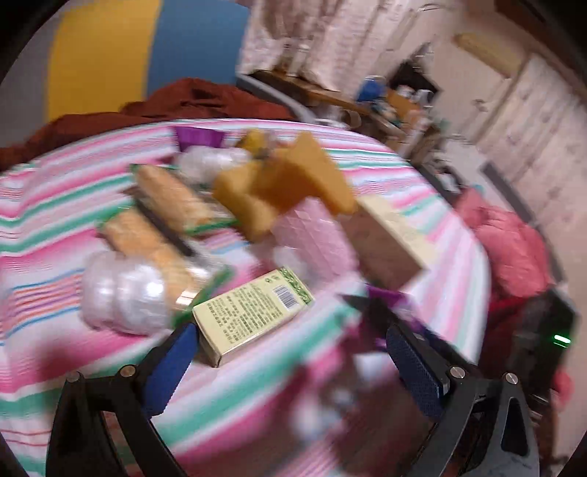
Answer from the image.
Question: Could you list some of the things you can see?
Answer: There are black gripper fingers, a pale yellow block, crumpled pinkish and whitish items, snack-like packets, and a striped cloth.

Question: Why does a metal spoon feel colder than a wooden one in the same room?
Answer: Metal conducts heat away from your hand faster than wood does.

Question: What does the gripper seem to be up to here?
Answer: It seems to be picking up or placing a small block-like item among a pile of assorted objects.

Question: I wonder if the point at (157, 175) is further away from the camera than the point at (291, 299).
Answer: Yes.

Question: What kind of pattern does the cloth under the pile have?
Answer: Multicoloured stripes

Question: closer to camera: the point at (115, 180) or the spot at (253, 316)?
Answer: The spot at (253, 316).

